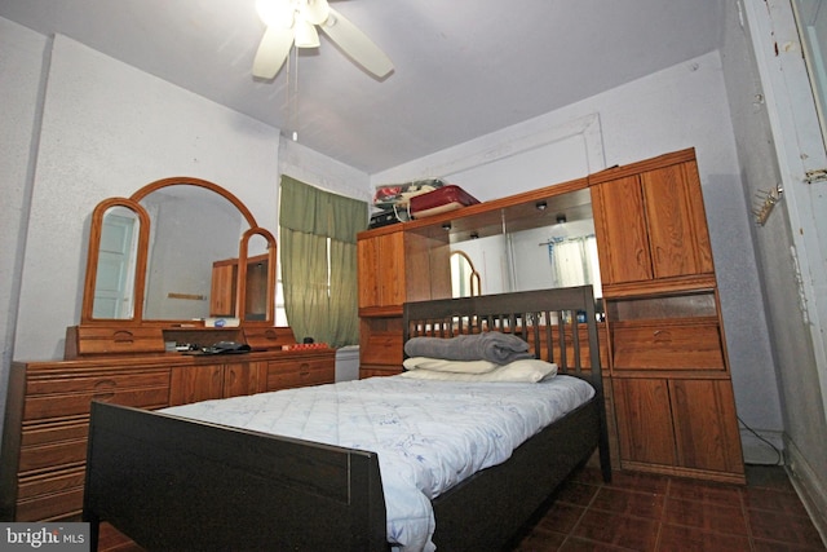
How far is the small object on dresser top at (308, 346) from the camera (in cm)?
293.2
